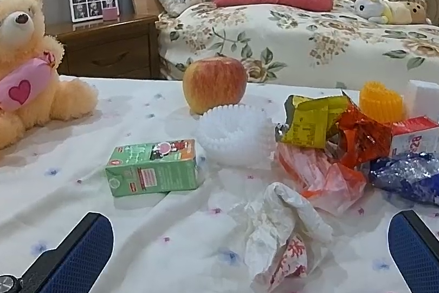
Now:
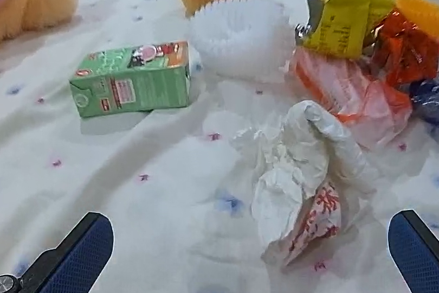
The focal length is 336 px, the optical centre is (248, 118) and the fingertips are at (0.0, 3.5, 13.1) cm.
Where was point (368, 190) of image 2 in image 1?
[325, 241]
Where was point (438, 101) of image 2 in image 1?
[390, 173]
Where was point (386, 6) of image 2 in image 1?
[341, 106]
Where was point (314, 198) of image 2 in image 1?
[285, 246]
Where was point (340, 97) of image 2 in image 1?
[309, 178]
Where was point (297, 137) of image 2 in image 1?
[272, 206]
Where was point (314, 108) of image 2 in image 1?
[280, 187]
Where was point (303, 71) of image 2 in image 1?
[284, 160]
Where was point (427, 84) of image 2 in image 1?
[382, 160]
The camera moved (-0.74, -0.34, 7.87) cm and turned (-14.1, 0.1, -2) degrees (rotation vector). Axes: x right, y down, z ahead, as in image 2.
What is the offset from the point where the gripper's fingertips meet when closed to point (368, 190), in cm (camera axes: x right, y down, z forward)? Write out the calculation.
In image 1: (325, 241)
Lens distortion: significant, but it mostly cancels in the depth
Without the rotation = (325, 241) rotated by (14.1, -0.1, 2) degrees = (317, 156)
Shift in x = 317 - 368 = -51 px
Pixels from centre = 317 - 248 = 69 px
Depth = (focal length × move right - pixels from centre × move ahead) / shift = (336 × (-0.74) - 69 × 7.87) / (-51) = (-248.64 - 543.03) / (-51) = -791.67 / (-51) = 15.5 cm
Right of the camera ≈ 5.9 cm
Down from the camera ≈ 3.6 cm
From the fingertips = (right, down, depth) - fingertips = (5.9, 3.6, 15.5) - (0.0, 3.5, 13.1) = (5.9, 0.1, 2.4) cm
Would the fingertips close on that exact spot? no
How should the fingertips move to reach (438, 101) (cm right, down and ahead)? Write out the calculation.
In image 1: (390, 173)
Lens distortion: too large to triangulate
Depth by eye ≈ 22.2 cm
Right of the camera ≈ 14.2 cm
Down from the camera ≈ -1.2 cm
From the fingertips = (right, down, depth) - fingertips = (14.2, -1.2, 22.2) - (0.0, 3.5, 13.1) = (14.2, -4.7, 9.1) cm
Would the fingertips close on that exact spot? no
